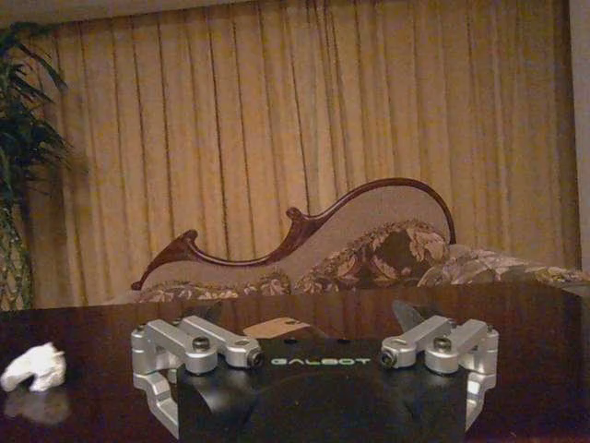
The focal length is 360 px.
does the surface at x=17, y=240 sit closer to the lens than the wad @ x=36, y=366 does

no

Work out how far the surface at x=261, y=259 is from the camera's viewpoint. I need it in metres. Roughly is fine.

1.9m

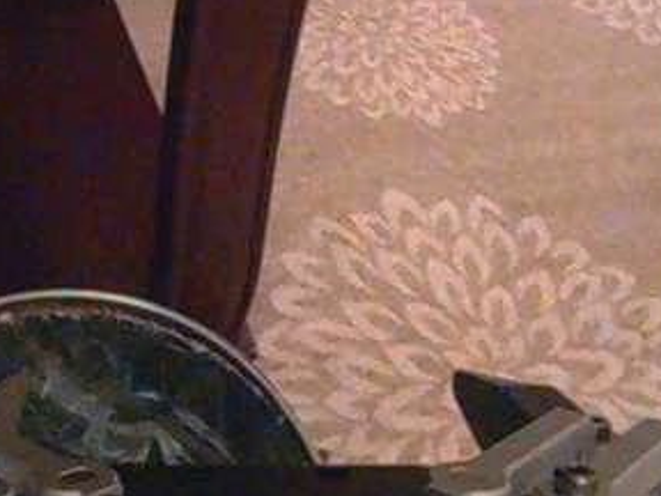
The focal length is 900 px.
does the trash bin @ x=76, y=386 sit closer to the lens than the surface at x=490, y=95 does

yes

Work out how far the surface at x=423, y=281 is from the camera's viewpoint. I need it in metres. Roughly is fine.

0.9m

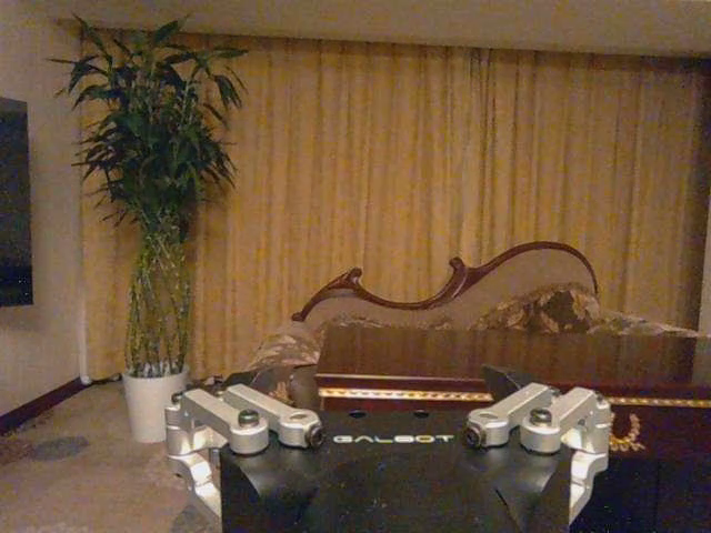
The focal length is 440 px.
Work out how far the surface at x=91, y=419 is from the camera's viewpoint. I need it in metres. Roughly is fine.

2.4m

